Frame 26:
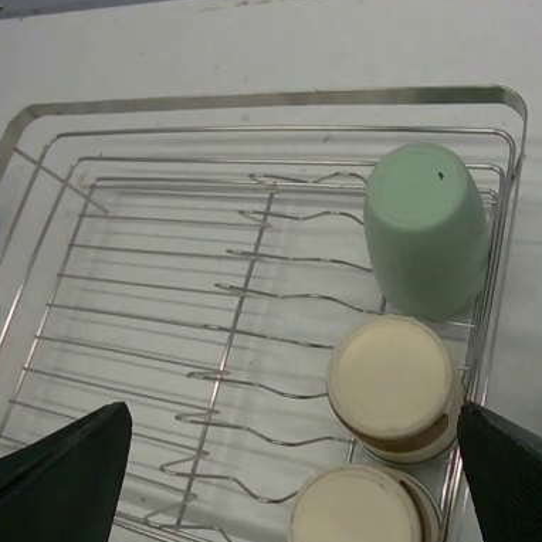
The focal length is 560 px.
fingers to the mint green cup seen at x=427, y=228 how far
163 mm.
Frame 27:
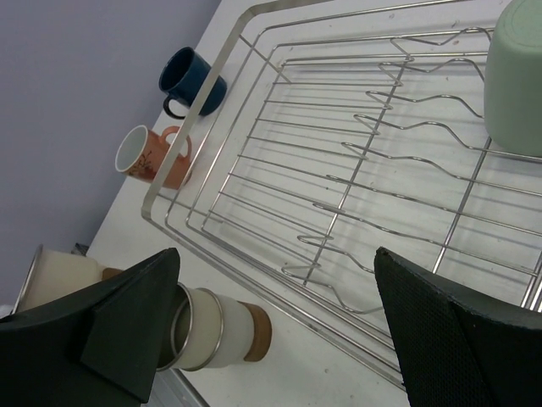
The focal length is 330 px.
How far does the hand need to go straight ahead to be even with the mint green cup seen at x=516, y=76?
108 mm.
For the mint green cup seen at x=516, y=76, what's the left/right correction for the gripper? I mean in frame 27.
147 mm to the right.
